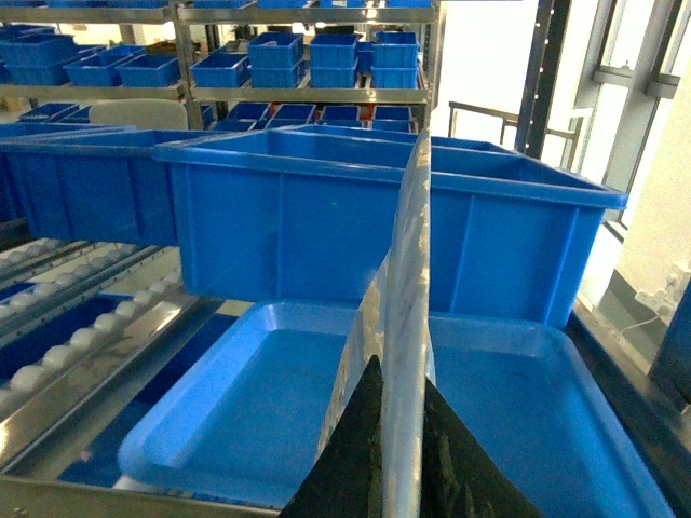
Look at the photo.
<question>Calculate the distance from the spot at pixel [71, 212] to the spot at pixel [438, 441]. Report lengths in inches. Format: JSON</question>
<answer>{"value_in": 33.1}</answer>
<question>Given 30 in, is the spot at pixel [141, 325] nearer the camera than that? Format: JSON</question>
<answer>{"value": true}</answer>
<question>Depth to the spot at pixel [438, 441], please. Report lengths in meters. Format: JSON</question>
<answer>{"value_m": 0.072}</answer>
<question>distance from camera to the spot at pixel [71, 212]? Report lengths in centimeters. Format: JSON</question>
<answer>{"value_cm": 73.9}</answer>
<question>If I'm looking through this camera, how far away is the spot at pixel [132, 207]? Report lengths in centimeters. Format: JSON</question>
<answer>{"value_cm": 71.9}</answer>
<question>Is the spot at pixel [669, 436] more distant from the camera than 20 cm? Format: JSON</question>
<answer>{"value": true}</answer>
